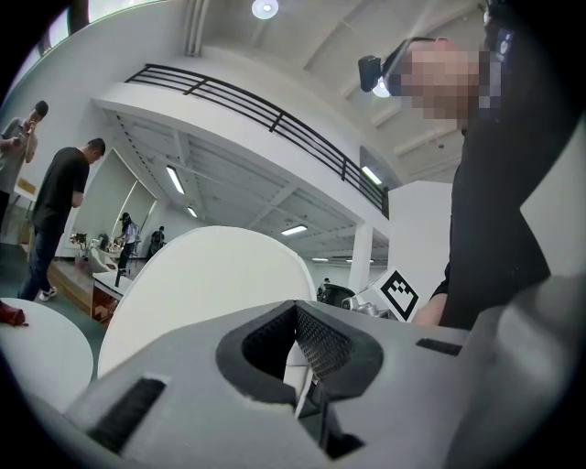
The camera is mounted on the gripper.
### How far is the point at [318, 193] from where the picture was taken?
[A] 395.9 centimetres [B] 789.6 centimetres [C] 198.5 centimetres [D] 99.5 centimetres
C

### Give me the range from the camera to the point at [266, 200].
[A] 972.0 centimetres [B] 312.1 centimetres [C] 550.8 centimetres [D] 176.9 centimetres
B

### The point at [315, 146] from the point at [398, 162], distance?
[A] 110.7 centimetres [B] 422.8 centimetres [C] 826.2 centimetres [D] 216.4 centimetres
B

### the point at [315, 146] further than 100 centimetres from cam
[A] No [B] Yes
B

